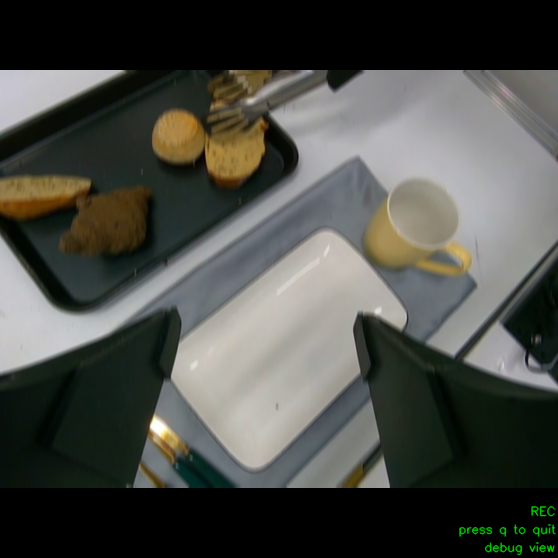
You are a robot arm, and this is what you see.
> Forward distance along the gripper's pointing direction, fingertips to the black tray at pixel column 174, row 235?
220 millimetres in the pointing direction.
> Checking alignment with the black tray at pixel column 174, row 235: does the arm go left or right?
Left for the black tray at pixel column 174, row 235.
